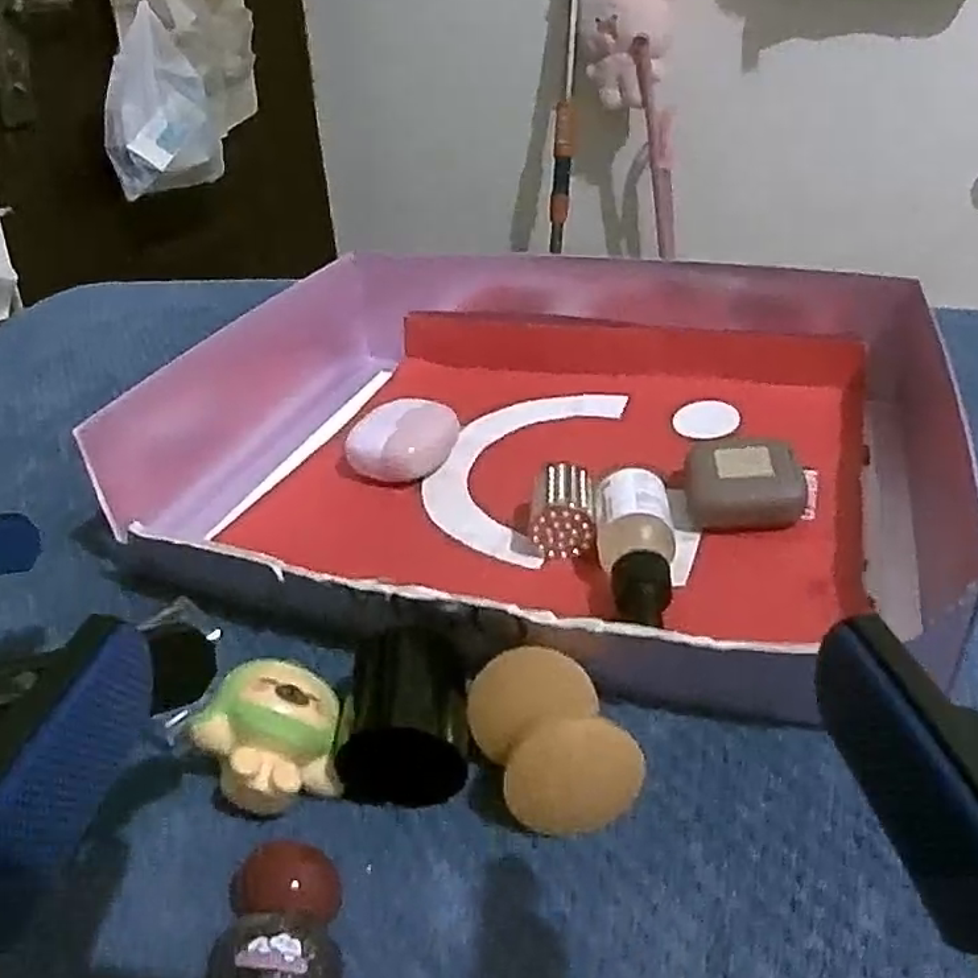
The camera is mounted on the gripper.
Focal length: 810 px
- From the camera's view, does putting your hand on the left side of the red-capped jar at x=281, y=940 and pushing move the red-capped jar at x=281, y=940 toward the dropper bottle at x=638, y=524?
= yes
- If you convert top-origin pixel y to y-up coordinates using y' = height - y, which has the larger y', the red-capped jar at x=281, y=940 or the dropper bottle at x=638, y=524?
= the dropper bottle
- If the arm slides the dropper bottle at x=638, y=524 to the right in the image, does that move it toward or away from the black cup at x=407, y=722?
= away from
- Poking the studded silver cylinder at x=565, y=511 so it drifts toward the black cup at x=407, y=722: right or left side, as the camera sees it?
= right
